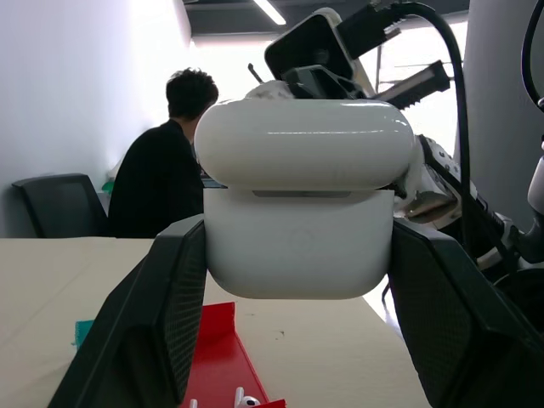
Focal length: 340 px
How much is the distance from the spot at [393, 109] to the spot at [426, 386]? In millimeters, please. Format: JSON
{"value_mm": 64}
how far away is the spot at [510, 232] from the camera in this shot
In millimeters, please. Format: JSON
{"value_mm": 285}
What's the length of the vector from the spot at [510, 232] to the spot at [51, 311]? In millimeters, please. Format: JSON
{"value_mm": 518}
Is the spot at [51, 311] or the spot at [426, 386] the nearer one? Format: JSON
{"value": "spot at [426, 386]"}
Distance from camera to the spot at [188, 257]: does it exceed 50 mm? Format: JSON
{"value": true}
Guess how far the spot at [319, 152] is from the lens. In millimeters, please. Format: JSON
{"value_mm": 75}
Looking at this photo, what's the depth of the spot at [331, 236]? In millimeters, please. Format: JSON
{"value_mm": 85}
